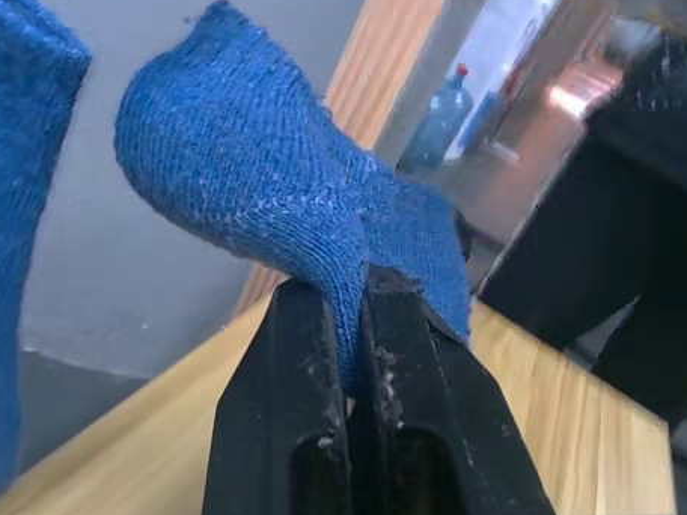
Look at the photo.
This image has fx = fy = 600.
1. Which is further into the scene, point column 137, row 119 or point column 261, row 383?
point column 137, row 119
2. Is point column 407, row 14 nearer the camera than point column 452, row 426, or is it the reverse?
point column 452, row 426
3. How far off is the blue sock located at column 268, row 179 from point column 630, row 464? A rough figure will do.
394 millimetres
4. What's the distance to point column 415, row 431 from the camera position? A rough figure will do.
64 millimetres
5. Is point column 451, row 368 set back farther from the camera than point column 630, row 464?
no
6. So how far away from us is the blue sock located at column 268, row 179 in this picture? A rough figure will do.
90 millimetres
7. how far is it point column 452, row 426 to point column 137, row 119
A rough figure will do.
63 millimetres
